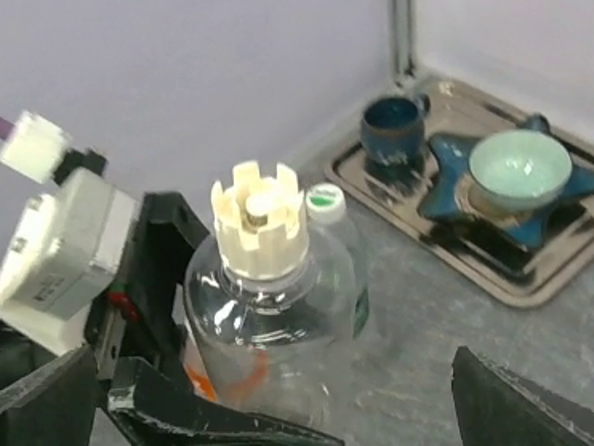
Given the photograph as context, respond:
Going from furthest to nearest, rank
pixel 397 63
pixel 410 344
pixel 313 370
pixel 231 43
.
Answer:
pixel 397 63 > pixel 231 43 > pixel 410 344 > pixel 313 370

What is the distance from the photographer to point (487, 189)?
705mm

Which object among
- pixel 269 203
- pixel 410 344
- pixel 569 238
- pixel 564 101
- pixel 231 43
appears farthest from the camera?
pixel 564 101

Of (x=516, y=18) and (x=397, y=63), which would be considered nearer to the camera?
(x=516, y=18)

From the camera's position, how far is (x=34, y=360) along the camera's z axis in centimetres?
27.1

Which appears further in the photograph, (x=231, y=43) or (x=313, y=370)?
(x=231, y=43)

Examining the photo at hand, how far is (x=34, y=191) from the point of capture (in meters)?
0.689

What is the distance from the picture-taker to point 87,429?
136 millimetres

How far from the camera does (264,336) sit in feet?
0.732

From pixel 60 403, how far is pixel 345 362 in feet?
0.520

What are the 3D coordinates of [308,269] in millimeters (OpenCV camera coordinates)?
(4, 17, 222)

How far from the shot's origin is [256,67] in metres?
0.831

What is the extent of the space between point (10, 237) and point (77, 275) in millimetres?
544

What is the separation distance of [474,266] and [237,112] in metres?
0.366

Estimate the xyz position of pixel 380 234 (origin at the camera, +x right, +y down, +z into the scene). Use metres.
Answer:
(0.103, 0.015, 0.778)

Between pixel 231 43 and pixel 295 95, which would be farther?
pixel 295 95

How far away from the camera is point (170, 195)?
0.294 m

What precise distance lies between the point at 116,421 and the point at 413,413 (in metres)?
0.443

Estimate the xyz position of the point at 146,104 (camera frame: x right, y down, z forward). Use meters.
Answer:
(-0.176, -0.137, 0.740)

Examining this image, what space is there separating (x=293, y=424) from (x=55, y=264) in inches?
5.25

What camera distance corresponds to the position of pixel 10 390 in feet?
0.366

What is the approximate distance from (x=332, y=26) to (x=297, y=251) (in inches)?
28.84

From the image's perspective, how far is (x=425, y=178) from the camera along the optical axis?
83.0cm
